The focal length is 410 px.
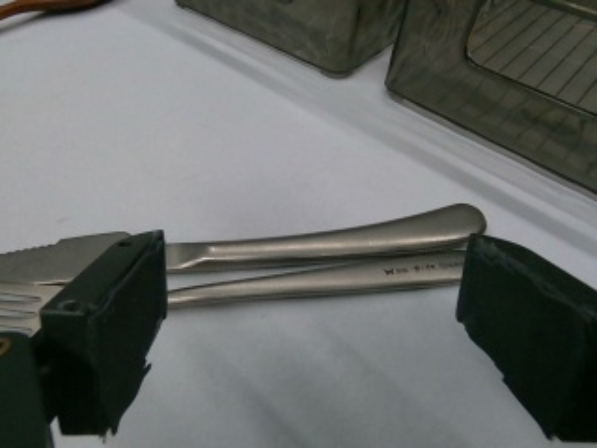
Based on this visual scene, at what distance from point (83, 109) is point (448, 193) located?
0.601 ft

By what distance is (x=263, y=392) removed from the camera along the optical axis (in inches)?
4.76

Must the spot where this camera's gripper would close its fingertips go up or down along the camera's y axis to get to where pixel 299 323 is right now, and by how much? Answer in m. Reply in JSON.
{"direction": "down", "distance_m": 0.025}

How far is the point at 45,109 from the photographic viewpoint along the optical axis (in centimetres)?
20.2

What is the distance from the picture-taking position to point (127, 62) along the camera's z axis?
230 millimetres

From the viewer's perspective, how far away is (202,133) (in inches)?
7.60

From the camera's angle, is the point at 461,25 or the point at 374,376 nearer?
the point at 374,376

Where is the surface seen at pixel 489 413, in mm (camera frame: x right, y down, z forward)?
(55, 55, 121)

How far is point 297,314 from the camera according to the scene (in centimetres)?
13.7

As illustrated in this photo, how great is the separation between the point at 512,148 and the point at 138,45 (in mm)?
214

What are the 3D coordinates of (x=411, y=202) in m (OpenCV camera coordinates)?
(0.046, -0.009, 0.171)

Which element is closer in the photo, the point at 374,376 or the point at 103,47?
the point at 374,376

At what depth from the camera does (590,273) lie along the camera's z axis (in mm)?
153

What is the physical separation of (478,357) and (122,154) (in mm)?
166

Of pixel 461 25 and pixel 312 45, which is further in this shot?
pixel 312 45

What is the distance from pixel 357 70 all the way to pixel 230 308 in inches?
6.22

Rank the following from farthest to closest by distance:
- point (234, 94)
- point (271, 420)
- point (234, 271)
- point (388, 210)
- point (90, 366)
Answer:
point (234, 94) → point (388, 210) → point (234, 271) → point (271, 420) → point (90, 366)

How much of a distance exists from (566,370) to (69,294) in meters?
0.08

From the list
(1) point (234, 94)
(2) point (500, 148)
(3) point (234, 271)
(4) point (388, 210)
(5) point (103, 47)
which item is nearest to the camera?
(3) point (234, 271)

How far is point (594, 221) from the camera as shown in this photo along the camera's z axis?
168 mm

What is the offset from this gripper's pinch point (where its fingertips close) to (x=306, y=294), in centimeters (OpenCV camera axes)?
(0.1, 1.6, 2.8)

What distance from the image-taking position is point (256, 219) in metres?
0.16

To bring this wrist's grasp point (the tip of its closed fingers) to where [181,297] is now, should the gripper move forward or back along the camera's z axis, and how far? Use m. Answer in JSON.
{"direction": "forward", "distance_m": 0.023}

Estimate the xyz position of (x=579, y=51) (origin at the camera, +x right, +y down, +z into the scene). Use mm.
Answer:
(163, -100, 246)

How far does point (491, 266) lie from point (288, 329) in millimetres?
69

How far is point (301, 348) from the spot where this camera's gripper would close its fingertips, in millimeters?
36

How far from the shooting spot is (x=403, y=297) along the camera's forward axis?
0.14 meters
